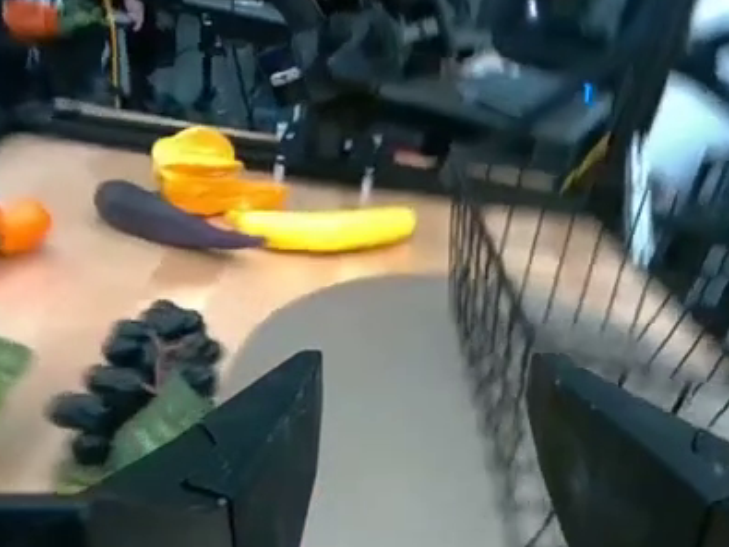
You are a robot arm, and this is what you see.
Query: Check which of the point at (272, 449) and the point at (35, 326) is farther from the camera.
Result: Seen from the camera, of the point at (272, 449) and the point at (35, 326) the further one is the point at (35, 326).
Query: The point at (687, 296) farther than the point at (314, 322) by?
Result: The point at (687, 296) sits deeper in the scene than the point at (314, 322), by 13.8cm.
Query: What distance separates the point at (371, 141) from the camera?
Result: The point at (371, 141) appears at a camera distance of 71.3cm.
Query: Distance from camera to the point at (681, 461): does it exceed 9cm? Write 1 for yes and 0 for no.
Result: 0
